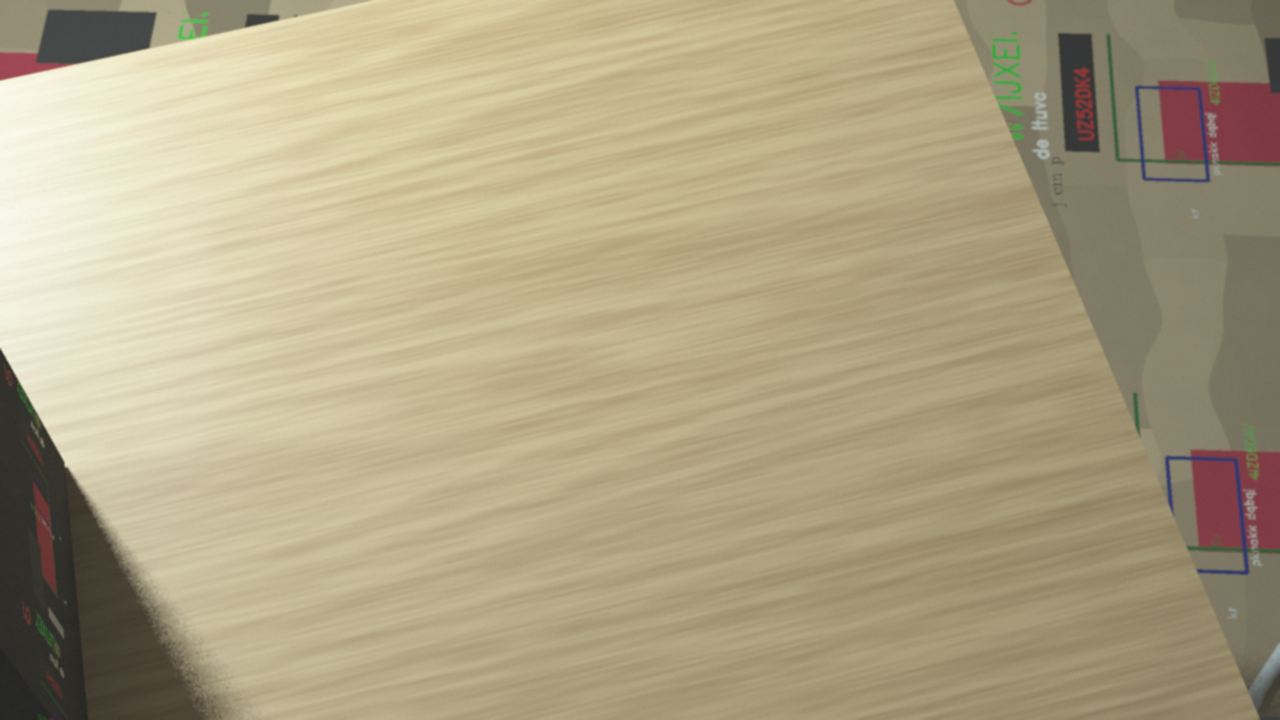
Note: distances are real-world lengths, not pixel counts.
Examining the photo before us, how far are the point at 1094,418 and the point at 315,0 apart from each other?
0.762 metres

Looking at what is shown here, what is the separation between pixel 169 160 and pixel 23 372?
0.220 feet

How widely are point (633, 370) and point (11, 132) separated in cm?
17.4

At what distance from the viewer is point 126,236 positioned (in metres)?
0.531

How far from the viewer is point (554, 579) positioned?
482 millimetres

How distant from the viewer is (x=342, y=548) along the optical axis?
1.599ft

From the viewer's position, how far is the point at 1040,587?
479mm

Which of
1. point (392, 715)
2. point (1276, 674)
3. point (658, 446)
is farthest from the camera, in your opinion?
point (1276, 674)

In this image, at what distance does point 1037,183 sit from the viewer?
43.47 inches

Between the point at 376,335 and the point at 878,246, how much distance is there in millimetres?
123

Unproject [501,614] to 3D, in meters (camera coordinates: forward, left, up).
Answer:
(0.478, 0.031, -0.057)

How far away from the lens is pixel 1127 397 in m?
1.041

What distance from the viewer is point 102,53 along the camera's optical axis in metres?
1.160

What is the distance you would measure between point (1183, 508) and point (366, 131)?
0.582 meters

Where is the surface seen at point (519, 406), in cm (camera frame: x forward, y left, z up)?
(50.4, 2.8, -1.1)

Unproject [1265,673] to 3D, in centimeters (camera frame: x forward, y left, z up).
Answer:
(96.2, -27.9, -14.0)

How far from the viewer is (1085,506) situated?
0.488m

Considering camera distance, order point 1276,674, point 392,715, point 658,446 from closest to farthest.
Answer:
point 392,715
point 658,446
point 1276,674

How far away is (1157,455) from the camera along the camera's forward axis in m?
1.025

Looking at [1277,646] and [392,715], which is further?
[1277,646]

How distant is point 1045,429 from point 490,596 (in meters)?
0.133

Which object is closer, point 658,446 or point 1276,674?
point 658,446

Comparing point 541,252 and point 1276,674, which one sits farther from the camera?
point 1276,674
